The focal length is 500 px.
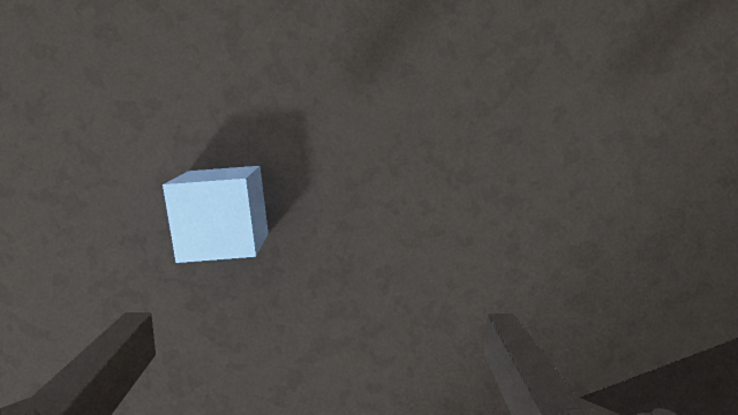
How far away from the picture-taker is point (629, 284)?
0.776ft

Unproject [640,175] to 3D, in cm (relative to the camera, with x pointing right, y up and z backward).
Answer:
(12.1, 1.4, -22.4)

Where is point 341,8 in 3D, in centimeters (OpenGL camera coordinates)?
(-1.1, 8.0, -20.3)

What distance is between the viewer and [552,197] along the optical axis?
22.5 cm

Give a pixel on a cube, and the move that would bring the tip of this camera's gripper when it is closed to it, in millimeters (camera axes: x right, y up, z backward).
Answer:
(217, 213), offset (-44, 32, -53)

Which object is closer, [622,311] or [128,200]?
[128,200]

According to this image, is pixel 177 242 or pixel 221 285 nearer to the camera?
pixel 177 242

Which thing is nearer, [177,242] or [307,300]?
[177,242]

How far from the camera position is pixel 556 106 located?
216 mm

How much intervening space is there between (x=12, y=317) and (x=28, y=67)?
11.2 centimetres

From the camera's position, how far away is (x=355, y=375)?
0.243 meters

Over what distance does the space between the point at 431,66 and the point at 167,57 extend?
0.108 m

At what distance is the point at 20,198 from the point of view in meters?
0.217

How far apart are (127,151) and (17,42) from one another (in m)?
0.058

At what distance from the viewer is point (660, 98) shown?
0.711ft

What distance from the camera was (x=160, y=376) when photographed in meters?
0.239

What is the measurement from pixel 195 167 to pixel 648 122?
19.7cm

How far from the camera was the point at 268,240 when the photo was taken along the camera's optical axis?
0.225 metres
